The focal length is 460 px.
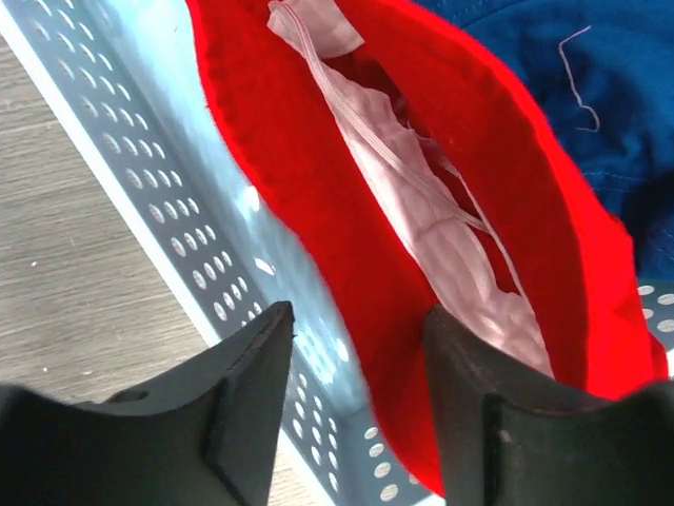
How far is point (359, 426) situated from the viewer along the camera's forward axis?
25.3 cm

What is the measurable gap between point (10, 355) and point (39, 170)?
101mm

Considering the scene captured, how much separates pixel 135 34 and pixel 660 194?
249mm

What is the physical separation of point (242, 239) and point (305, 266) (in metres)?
0.036

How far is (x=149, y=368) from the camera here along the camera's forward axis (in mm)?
257

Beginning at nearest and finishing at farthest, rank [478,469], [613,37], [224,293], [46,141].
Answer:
[478,469]
[613,37]
[224,293]
[46,141]

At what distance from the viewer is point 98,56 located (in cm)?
20.4

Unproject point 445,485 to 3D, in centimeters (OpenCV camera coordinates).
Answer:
(2.6, 5.6, 10.6)

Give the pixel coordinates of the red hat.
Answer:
(367, 231)

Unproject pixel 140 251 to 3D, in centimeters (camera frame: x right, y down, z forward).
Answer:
(-10.4, -0.1, 24.8)

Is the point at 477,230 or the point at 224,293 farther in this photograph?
the point at 224,293

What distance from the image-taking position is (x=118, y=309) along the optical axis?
0.826 feet

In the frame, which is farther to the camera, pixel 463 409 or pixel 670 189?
pixel 670 189

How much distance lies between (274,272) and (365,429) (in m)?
0.100

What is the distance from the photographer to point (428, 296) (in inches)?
6.45

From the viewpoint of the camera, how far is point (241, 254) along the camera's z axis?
246 millimetres

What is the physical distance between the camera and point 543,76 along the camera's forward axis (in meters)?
0.176

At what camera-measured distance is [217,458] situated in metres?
0.074
